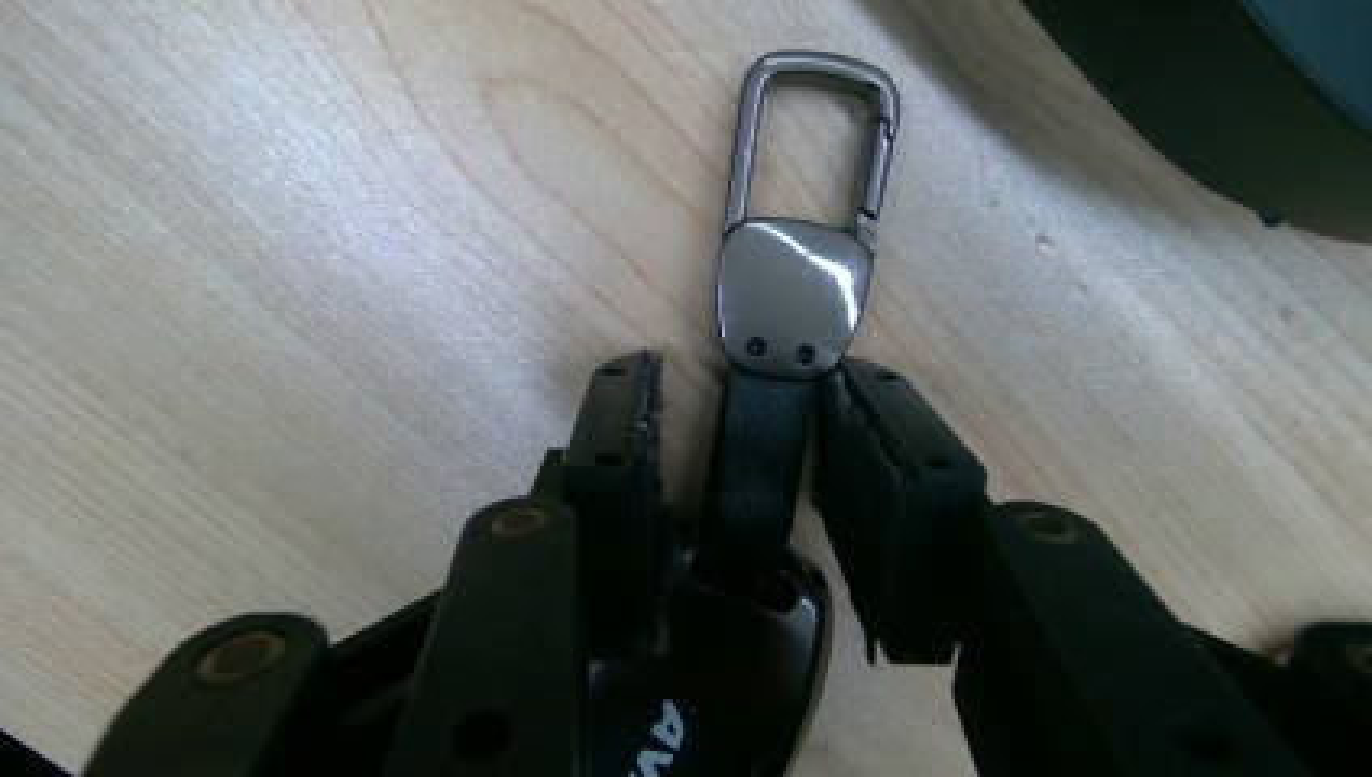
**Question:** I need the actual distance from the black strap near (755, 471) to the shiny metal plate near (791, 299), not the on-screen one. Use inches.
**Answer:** ~0.9 inches

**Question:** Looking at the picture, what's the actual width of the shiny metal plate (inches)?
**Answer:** ~0.7 inches

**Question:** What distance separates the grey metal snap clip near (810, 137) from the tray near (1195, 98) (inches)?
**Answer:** ~1.8 inches

